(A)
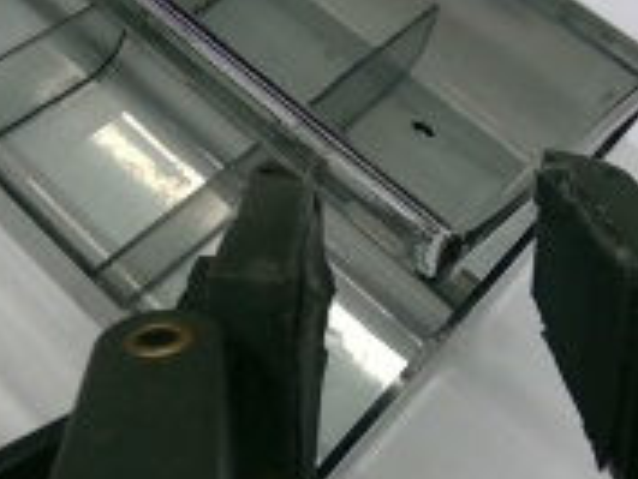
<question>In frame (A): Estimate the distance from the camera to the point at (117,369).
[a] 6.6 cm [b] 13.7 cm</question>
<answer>[a]</answer>
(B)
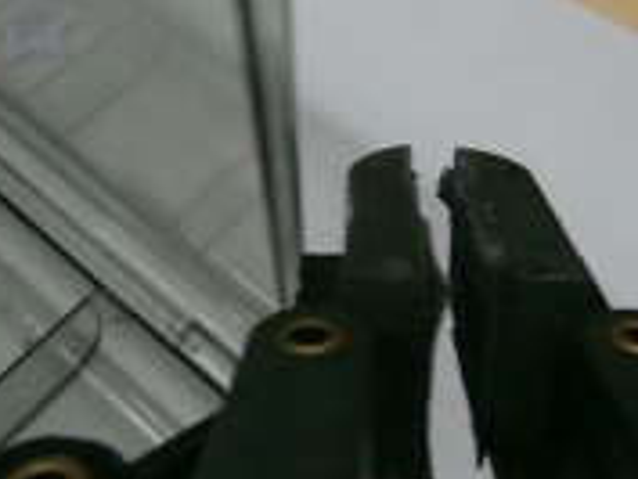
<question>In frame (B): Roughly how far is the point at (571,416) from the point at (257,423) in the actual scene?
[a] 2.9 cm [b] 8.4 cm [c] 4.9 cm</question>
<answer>[a]</answer>
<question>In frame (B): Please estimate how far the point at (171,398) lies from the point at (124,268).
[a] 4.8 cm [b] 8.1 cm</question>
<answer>[a]</answer>
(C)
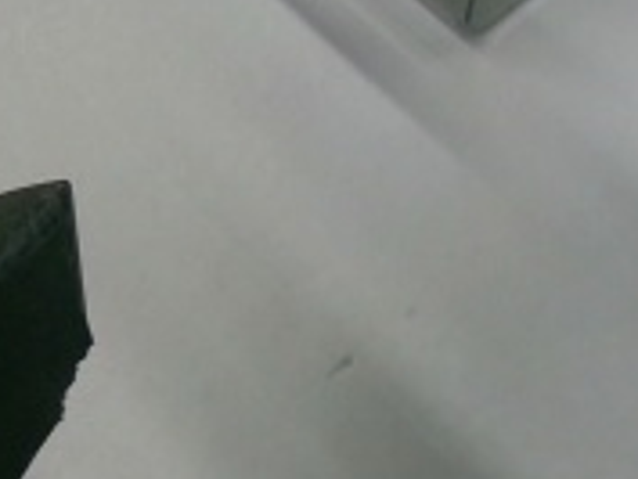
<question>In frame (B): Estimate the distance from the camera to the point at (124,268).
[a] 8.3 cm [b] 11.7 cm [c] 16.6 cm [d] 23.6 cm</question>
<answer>[c]</answer>
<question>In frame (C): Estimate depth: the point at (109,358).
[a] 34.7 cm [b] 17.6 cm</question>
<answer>[b]</answer>
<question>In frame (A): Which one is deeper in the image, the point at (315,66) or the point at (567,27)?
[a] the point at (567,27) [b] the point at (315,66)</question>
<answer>[b]</answer>
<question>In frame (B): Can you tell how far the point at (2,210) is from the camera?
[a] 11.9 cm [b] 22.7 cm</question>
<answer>[b]</answer>
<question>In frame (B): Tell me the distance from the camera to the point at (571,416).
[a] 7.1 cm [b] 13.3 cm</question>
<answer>[a]</answer>
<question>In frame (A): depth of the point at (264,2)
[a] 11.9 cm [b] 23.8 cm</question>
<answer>[b]</answer>
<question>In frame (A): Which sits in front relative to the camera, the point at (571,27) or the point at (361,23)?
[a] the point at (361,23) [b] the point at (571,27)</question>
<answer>[b]</answer>
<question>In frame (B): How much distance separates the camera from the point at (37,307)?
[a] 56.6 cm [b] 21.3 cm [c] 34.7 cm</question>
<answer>[b]</answer>
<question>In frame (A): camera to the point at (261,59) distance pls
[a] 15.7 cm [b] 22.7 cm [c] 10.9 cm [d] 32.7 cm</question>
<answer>[b]</answer>
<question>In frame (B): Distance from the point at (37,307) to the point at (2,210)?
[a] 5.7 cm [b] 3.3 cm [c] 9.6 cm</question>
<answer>[b]</answer>
